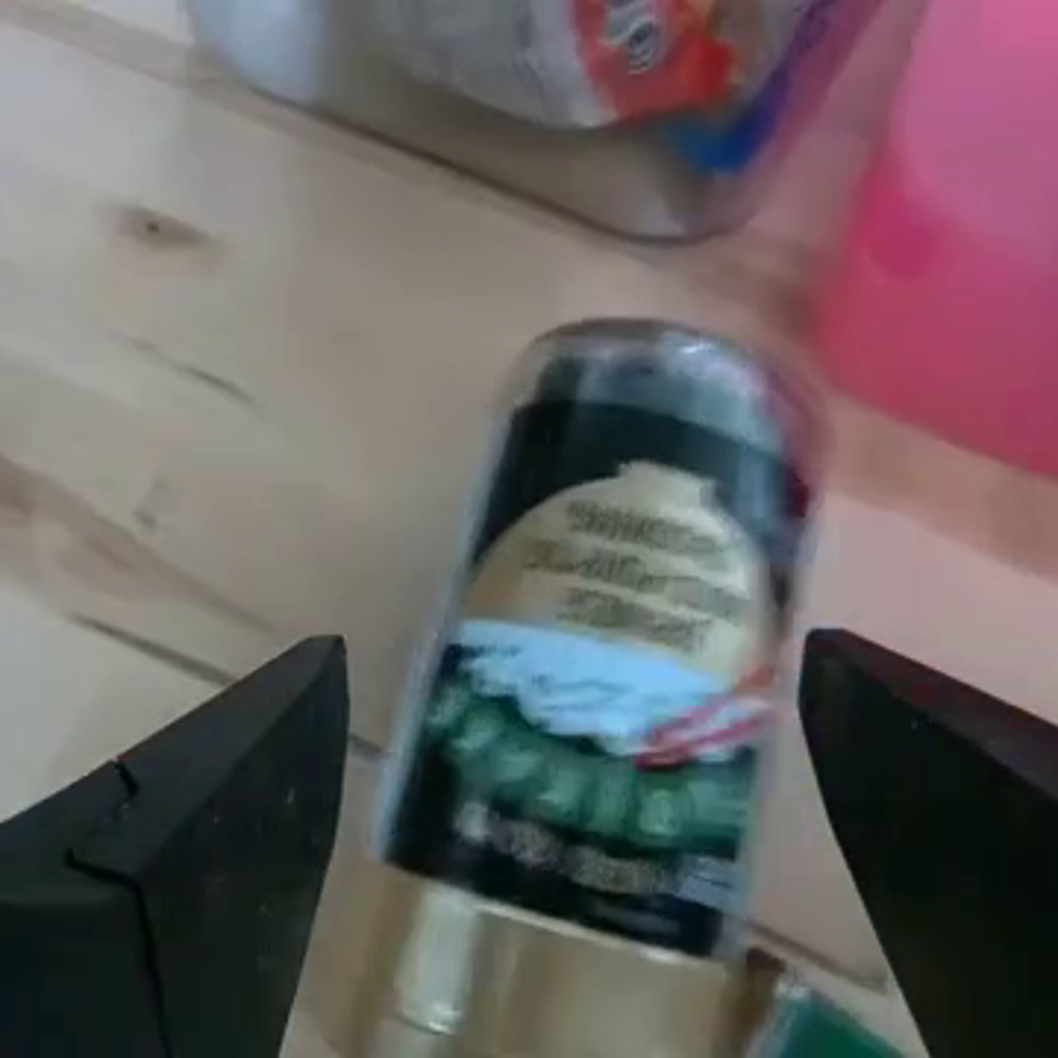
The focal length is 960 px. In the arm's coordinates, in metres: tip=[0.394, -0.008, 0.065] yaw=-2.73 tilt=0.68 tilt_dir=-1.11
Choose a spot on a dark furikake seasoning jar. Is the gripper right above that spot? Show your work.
Dark furikake seasoning jar: pixel (574, 777)
Going straight down, the gripper lands at: (591, 722)
Offset right in the picture ≈ -0.002 m
Offset up in the picture ≈ -0.007 m
Picture right, in the arm's axes = (cos(yaw), sin(yaw)) = (cos(-2.73), sin(-2.73)) = (-0.916, -0.400)
Picture up, in the arm's axes = (-sin(yaw), cos(yaw)) = (0.400, -0.916)
Move = offset right × picture right + offset up × picture up = -0.002 × (-0.916, -0.400) + (-0.007) × (0.400, -0.916) = (-0.001, 0.007) m
Goal = tip + move = (0.394, -0.008) + (-0.001, 0.007) = (0.393, -0.001) m
Length of the move = √((-0.001)² + 0.007²) = 0.007 m
Lined up (within 0.02 m)? 0.007 < 0.02, so yes
